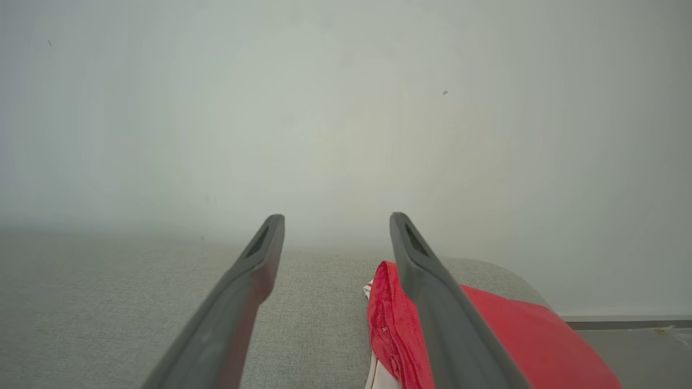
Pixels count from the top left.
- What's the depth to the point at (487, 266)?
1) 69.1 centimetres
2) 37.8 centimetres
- 2
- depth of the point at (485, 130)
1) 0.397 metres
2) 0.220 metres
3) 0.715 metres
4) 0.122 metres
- 1
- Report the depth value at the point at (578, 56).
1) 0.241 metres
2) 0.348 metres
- 2
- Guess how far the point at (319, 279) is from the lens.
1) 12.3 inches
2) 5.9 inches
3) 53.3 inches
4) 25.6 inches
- 1
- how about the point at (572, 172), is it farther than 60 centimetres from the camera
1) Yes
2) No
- 2
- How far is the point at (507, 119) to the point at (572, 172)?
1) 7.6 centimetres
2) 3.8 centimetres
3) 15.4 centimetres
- 3
